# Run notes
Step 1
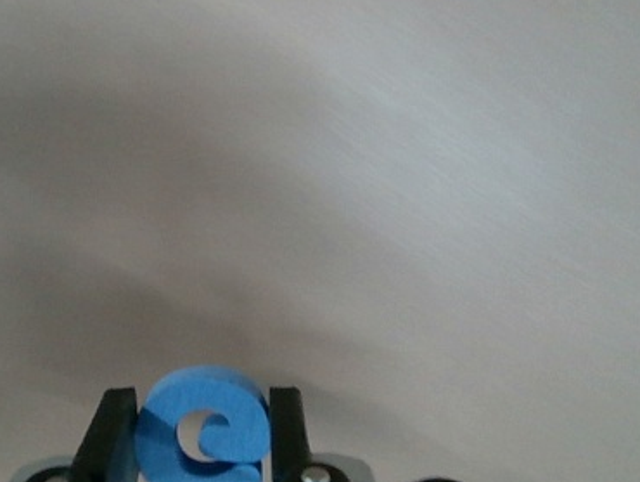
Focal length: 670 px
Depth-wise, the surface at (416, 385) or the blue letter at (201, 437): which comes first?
the blue letter at (201, 437)
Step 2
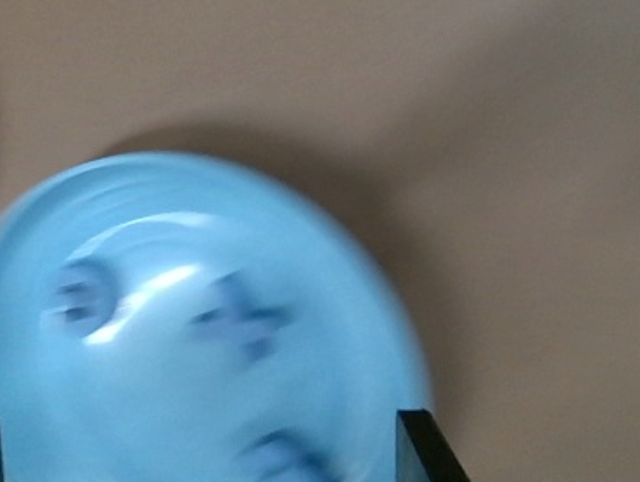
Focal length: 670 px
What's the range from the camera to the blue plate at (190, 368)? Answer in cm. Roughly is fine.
28 centimeters
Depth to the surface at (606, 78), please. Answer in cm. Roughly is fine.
23 centimeters
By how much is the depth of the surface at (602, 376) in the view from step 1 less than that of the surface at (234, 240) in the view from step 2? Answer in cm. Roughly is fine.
7 centimeters
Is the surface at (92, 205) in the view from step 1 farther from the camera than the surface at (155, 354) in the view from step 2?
no
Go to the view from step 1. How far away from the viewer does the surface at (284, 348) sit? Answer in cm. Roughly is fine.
18 centimeters
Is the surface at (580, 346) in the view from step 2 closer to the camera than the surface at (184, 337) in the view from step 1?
no
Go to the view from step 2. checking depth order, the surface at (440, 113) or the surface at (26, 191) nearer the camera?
the surface at (440, 113)
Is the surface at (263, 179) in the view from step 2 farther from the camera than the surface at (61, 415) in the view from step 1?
yes
